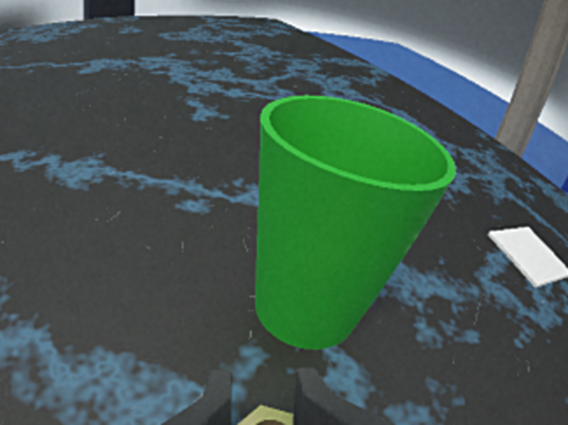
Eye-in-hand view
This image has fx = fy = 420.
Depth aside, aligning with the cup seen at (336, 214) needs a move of 24 millimeters right and 58 millimeters up.
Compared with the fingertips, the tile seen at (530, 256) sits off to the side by 223 millimeters right.
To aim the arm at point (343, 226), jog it 27 millimeters right and 53 millimeters up.
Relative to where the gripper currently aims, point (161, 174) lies 59 millimeters left and 70 millimeters up.
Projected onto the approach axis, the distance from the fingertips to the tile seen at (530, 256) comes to 145 millimeters.
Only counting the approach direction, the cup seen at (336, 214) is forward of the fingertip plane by 15 millimeters.
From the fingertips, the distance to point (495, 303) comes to 188 millimeters.
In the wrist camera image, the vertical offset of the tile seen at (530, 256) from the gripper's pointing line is 18 millimeters up.
